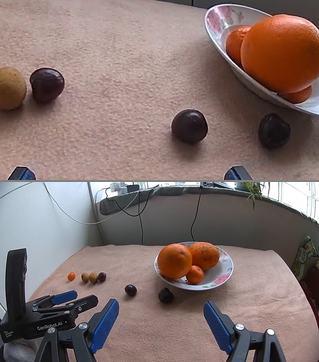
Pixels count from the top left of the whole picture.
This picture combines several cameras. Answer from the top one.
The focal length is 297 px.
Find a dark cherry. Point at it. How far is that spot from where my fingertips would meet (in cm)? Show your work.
Where the fingertips would meet: pixel (129, 168), depth ≈ 13.1 cm
Dark cherry: pixel (47, 84), depth ≈ 19.3 cm
Ahead = object depth - fingertip depth = 19.3 - 13.1 = 6.2 cm
Right of the fingertips ≈ -5.5 cm
Down from the fingertips ≈ -3.9 cm
Distance = √(ahead² + right² + down²) = √(6.2² + (-5.5)² + (-3.9)²) = 9.2 cm
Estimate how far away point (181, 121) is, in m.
0.20
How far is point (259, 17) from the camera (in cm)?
34.0
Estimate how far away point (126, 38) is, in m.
0.28
